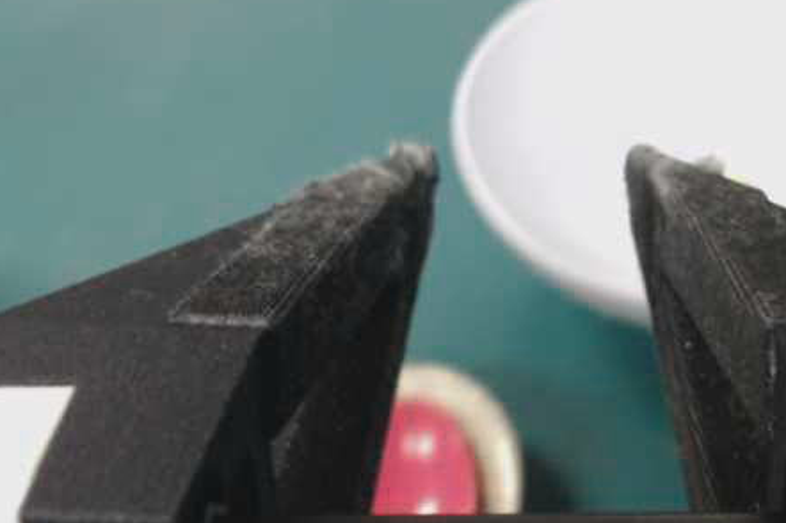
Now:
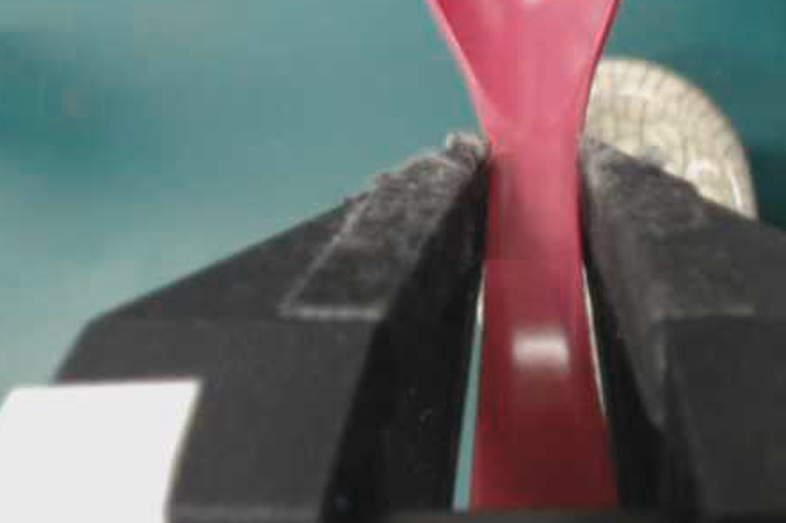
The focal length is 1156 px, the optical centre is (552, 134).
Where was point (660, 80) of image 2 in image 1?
[463, 388]
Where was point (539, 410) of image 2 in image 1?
out of view
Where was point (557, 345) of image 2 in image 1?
out of view
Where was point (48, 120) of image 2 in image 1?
out of view
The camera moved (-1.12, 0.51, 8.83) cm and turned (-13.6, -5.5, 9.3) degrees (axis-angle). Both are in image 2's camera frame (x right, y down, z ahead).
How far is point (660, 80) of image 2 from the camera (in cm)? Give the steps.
Match in image 1: (463, 388)
Lens distortion: small
Without the rotation = (463, 388) rotated by (13.6, 5.5, -9.3) degrees = (594, 112)
Shift in x = 594 − 660 = -66 px
Pixels from centre = 594 − 552 = 42 px
Depth = (focal length × move right − pixels from centre × move ahead) / shift = (1156 × (-1.12) − 42 × 8.83) / (-66) = (-1294.72 − 370.86) / (-66) = -1665.58 / (-66) = 25.2 cm
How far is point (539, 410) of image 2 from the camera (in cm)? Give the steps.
Match in image 1: out of view, so can't triangulate
Estimated depth ≈ 15.0 cm
